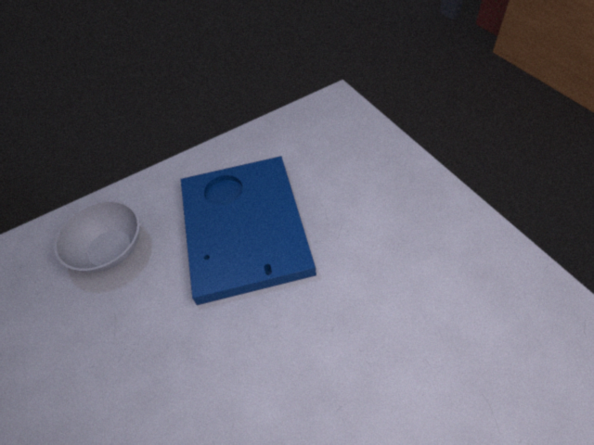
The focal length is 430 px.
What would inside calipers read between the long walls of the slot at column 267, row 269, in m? 0.008
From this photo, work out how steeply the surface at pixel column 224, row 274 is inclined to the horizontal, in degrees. 0
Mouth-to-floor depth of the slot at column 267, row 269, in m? 0.014
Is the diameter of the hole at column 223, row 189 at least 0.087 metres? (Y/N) N
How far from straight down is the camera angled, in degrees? 36
